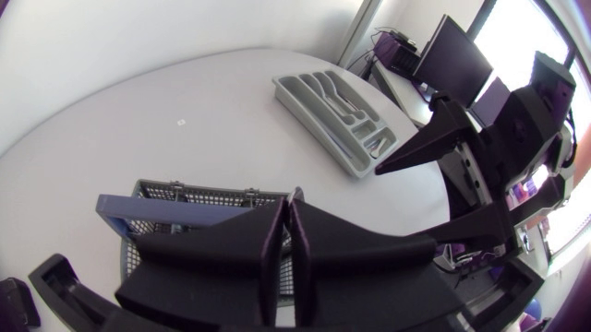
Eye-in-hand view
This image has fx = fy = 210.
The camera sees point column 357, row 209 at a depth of 0.445 m.
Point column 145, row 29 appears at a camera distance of 0.420 m.
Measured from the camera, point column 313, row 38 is 1.009 m away.
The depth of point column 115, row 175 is 0.315 m.
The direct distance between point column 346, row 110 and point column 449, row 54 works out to 0.873 m.
